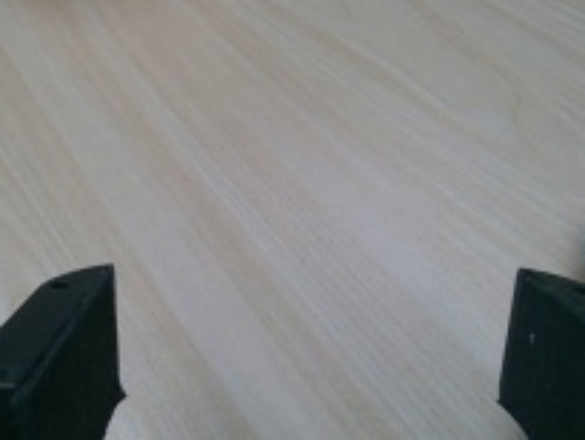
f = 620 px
Kindly provide the distance between the surface at x=540, y=250 and the surface at x=469, y=361. In mm, please.

45

Kindly provide the distance between the surface at x=412, y=258 and the surface at x=555, y=352. In mm, please.

97

Kindly provide the distance between the surface at x=289, y=184 and the surface at x=517, y=244. In mm, please.

73

